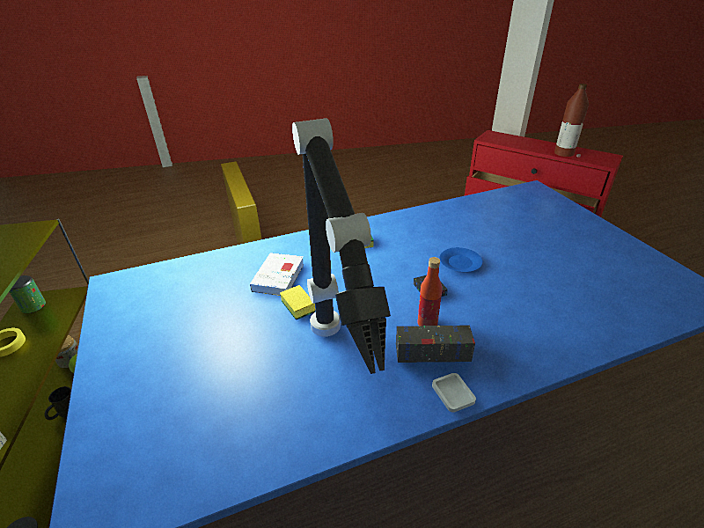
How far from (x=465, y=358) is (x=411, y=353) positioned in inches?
5.91

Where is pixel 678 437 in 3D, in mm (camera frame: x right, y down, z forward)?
(1238, 660, 1663)

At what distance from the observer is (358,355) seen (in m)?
1.216

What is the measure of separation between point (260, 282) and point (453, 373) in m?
0.678

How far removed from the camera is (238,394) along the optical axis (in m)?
1.117

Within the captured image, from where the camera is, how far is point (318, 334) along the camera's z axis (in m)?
1.273

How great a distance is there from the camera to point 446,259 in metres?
1.561

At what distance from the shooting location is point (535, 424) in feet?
5.645

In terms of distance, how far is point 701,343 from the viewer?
204.3cm

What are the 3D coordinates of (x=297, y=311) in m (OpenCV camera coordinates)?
(-0.166, 0.144, 1.318)

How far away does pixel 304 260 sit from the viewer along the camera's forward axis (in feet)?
5.215

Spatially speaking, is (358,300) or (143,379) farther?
(143,379)

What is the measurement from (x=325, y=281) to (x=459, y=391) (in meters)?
0.447

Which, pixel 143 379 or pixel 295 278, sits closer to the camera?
pixel 143 379

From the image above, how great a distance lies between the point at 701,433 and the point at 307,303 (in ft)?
5.256

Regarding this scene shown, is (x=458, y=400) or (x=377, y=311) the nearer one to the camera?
(x=377, y=311)

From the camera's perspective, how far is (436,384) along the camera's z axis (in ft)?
3.698
